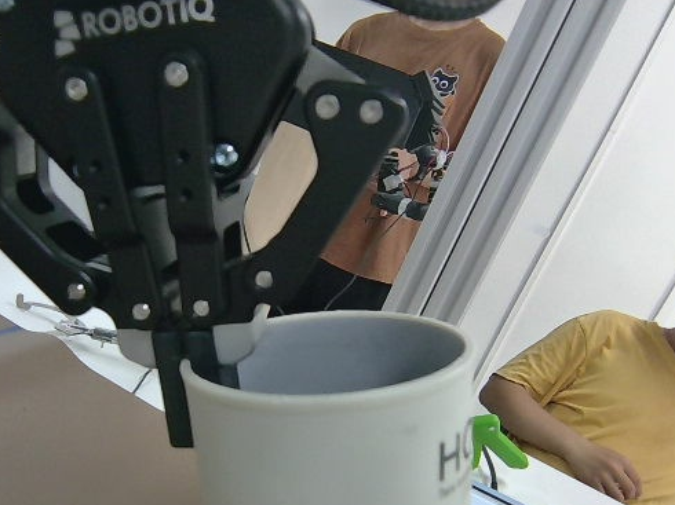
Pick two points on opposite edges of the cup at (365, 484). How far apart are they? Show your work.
True size ≈ 6.5 cm
Endpoints: (201, 484), (469, 484)
Apparent size = 469 - 201 = 268 px
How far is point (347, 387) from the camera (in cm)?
20.8
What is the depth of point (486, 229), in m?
0.48
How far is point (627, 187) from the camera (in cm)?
213.8
